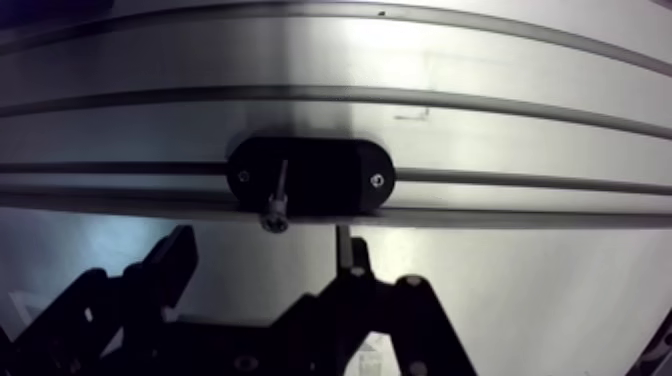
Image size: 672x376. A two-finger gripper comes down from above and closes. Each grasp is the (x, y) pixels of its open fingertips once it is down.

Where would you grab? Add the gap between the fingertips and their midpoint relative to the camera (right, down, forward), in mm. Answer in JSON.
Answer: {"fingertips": [[252, 202], [307, 180]], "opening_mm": 36, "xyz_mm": [-30, -4, 219]}

